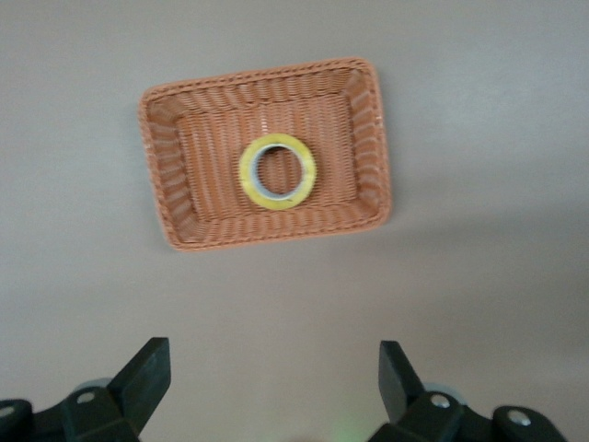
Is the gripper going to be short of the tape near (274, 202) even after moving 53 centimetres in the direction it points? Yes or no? No.
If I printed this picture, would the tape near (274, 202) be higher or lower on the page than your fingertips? The tape near (274, 202) is higher in the picture.
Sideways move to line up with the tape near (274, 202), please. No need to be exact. 1 inch left.
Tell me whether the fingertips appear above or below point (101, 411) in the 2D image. In the 2D image, the fingertips are above point (101, 411).
